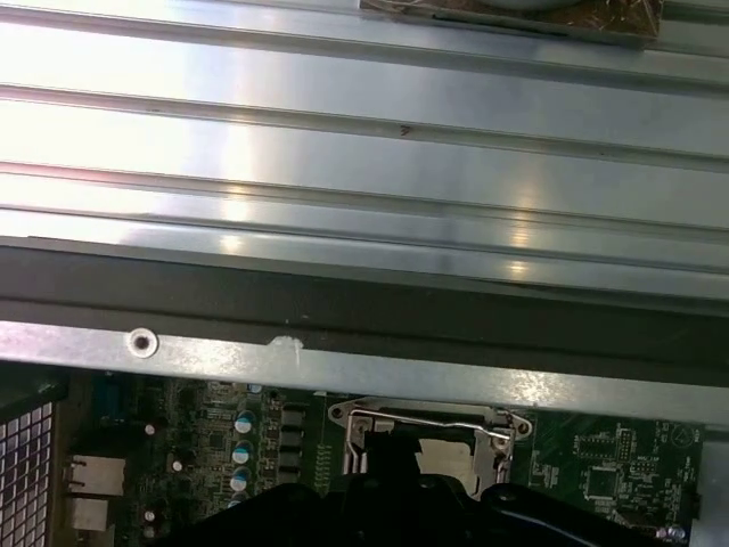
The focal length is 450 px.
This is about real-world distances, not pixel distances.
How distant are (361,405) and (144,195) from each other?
0.529 feet

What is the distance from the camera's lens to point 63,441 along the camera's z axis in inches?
7.58

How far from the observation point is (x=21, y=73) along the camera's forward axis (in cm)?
23.0

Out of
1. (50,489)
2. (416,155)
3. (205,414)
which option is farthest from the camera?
(416,155)

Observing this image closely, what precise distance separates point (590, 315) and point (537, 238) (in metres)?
0.192

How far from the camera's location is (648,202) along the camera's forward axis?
25.1cm

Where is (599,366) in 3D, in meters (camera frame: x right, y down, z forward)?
(0.039, 0.015, 0.075)

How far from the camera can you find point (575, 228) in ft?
0.832

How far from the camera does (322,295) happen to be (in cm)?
7.2

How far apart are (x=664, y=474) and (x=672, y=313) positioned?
0.701 feet

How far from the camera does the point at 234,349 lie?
2.87 inches

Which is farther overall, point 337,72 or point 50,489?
point 337,72

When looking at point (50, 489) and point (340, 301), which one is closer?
point (340, 301)

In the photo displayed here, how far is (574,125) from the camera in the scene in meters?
0.249

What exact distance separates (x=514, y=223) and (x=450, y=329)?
19.8 cm

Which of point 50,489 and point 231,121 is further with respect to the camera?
point 231,121

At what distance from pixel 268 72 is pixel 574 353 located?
225 mm

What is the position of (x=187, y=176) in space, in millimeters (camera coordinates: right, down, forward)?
(-96, -56, 243)

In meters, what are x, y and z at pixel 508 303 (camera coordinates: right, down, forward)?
(0.023, 0.004, 0.073)

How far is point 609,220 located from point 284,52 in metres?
0.203

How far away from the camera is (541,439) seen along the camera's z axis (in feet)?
0.757

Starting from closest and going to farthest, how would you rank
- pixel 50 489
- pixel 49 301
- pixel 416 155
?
pixel 49 301
pixel 50 489
pixel 416 155

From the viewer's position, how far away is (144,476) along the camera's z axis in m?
0.221
